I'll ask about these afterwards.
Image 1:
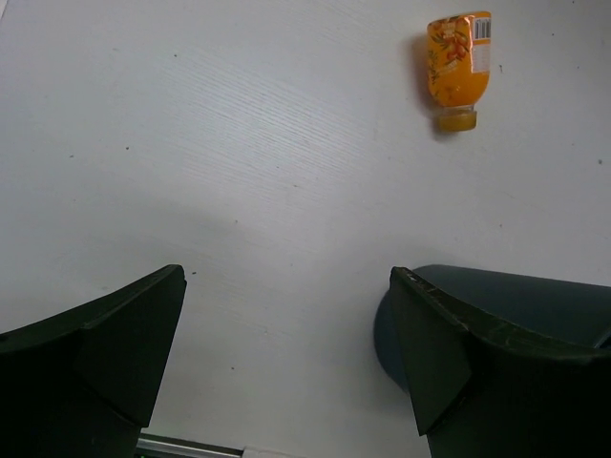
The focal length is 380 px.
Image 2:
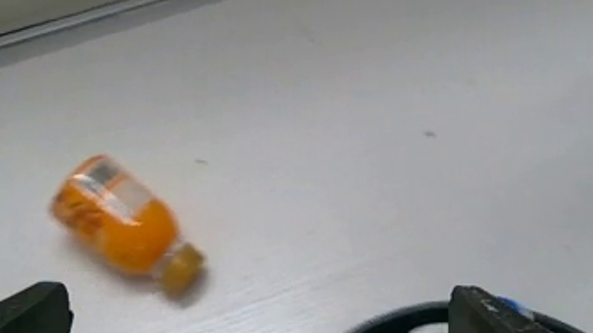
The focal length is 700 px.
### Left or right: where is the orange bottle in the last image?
Left

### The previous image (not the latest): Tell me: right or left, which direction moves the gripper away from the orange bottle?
Left

